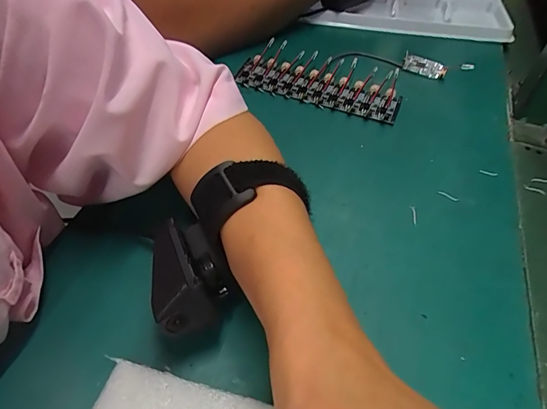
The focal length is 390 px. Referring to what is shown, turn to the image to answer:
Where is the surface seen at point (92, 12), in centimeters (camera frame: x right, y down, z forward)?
(-8.5, -9.1, 18.3)

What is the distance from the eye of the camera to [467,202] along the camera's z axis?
300mm

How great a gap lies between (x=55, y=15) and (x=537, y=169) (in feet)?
1.186

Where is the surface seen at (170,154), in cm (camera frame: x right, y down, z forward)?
(-5.8, -2.9, 22.1)

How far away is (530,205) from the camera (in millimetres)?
306

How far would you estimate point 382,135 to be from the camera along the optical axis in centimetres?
35.3

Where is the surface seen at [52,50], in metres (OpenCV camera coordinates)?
(-0.104, -0.072, 0.182)

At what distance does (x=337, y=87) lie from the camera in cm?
38.7

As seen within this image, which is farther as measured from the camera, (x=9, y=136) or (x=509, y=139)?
(x=509, y=139)

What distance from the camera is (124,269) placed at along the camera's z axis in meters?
0.257

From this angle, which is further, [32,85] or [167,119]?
[167,119]

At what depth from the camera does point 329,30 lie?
1.700 ft

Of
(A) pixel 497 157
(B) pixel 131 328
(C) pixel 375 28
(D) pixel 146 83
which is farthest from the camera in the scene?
(C) pixel 375 28

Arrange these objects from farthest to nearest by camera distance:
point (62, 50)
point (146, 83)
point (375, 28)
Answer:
point (375, 28) > point (146, 83) > point (62, 50)

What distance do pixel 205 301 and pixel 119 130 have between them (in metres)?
0.098

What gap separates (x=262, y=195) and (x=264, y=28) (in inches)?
11.96

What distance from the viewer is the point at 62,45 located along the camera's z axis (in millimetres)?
183

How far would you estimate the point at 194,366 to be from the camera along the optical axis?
0.214 metres

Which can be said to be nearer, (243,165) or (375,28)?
(243,165)

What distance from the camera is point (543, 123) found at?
1.215 feet

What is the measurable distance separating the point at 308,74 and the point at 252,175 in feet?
0.778

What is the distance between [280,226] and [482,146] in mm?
260

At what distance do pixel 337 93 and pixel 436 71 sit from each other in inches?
4.47
